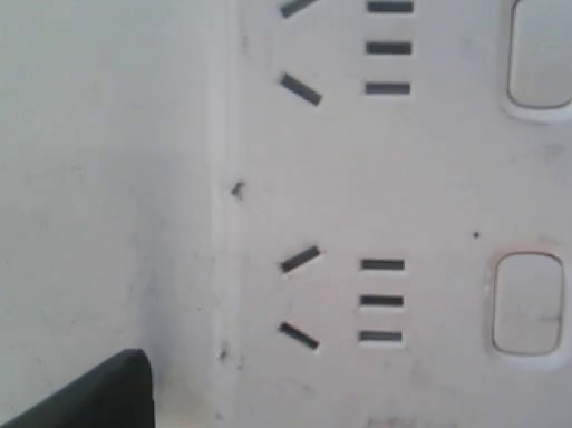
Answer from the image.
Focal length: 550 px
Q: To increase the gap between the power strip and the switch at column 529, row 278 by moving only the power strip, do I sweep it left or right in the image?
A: left
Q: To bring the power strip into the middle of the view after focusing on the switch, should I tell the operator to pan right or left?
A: left
